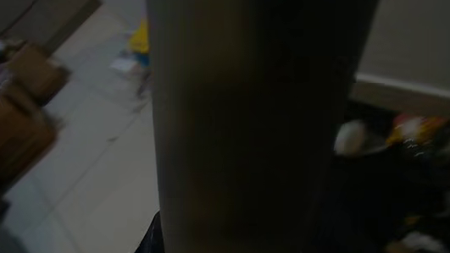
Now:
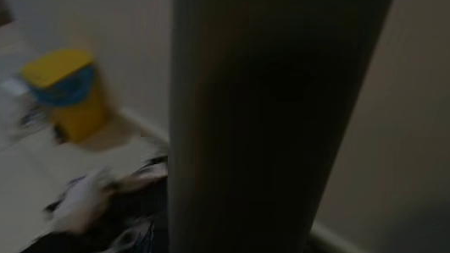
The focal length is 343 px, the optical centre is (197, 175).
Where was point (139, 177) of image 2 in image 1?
hidden
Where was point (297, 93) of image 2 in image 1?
on the gripper
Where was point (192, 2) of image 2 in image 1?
on the gripper
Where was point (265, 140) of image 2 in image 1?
on the gripper
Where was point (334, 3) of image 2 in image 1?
on the gripper
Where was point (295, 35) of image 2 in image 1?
on the gripper
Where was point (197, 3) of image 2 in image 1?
on the gripper
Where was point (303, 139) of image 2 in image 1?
on the gripper
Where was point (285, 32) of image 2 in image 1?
on the gripper
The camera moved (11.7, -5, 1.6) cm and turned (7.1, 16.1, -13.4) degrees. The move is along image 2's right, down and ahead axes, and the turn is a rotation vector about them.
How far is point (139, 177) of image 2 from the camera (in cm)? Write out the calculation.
Same point in image 1: hidden, so can't triangulate
Estimated depth ≈ 95.0 cm
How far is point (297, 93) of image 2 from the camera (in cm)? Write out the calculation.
Same point in image 1: it moves with the camera, so can't triangulate
Estimated depth ≈ 5.1 cm
